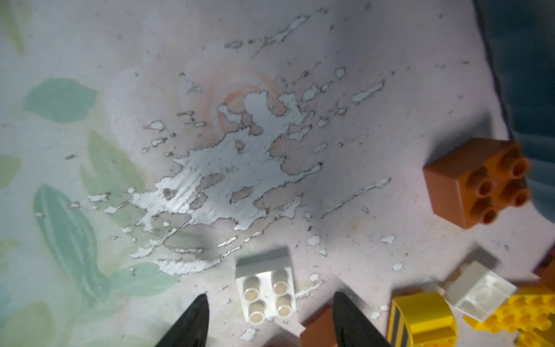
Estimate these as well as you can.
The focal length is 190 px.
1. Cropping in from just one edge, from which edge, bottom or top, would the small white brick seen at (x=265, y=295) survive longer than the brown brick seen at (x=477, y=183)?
top
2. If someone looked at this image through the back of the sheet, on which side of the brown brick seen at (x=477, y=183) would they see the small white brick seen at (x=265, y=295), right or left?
right
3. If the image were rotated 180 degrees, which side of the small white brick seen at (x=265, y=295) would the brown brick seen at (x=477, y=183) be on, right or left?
left
